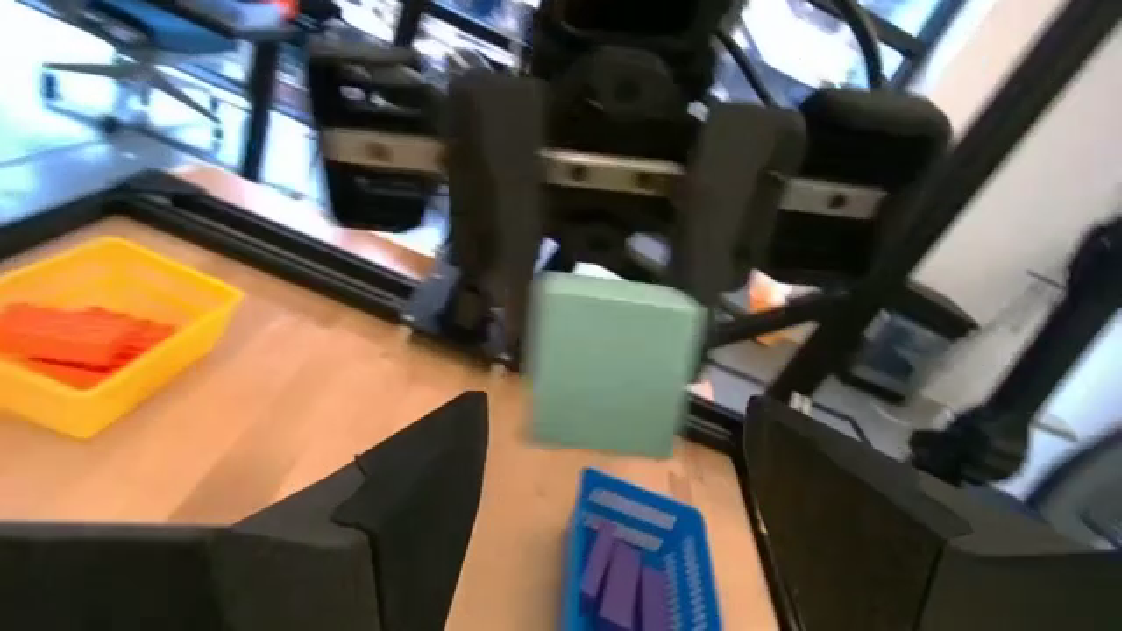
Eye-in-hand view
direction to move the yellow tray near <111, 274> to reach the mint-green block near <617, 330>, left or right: right
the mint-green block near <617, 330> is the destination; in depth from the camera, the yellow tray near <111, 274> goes closer
